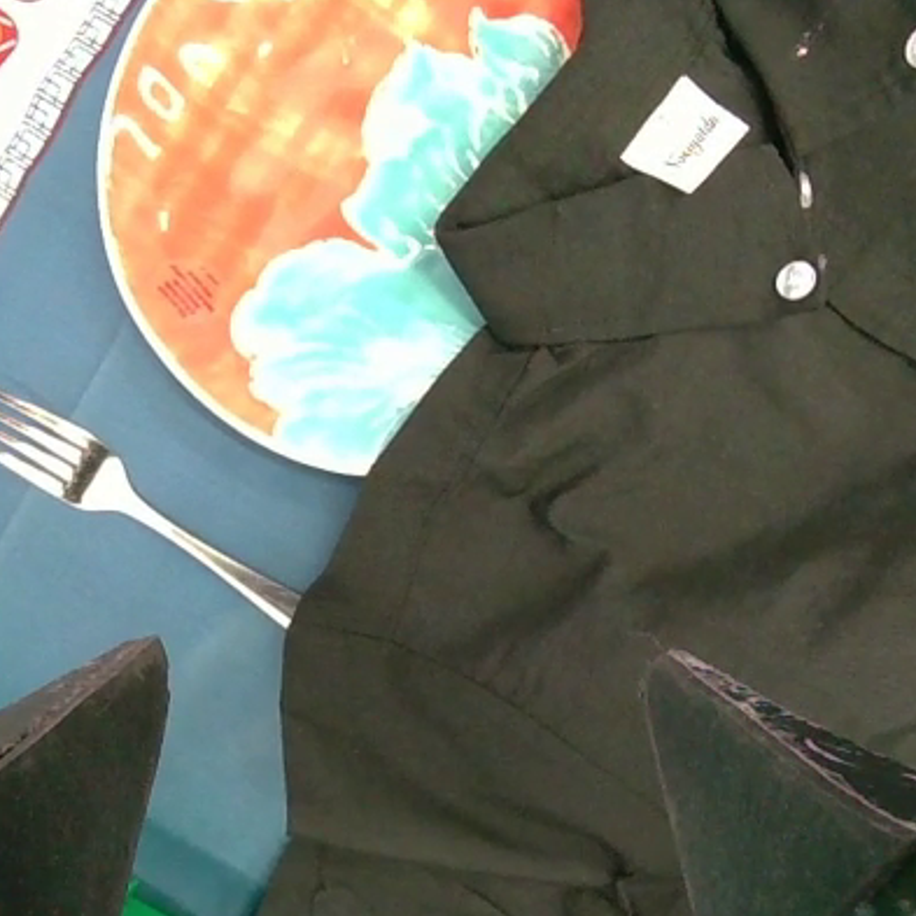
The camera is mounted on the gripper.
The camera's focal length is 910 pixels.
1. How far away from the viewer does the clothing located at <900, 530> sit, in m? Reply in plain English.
Along the camera's viewing axis, the clothing located at <900, 530> is 0.283 m out.
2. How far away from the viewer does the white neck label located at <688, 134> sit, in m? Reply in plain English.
Along the camera's viewing axis, the white neck label located at <688, 134> is 0.280 m out.
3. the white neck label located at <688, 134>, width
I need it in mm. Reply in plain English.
The white neck label located at <688, 134> is approximately 26 mm in width.
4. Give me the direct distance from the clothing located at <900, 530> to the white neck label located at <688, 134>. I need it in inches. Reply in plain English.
In the real scene, the clothing located at <900, 530> and the white neck label located at <688, 134> are separated by 5.5 in, point to point.
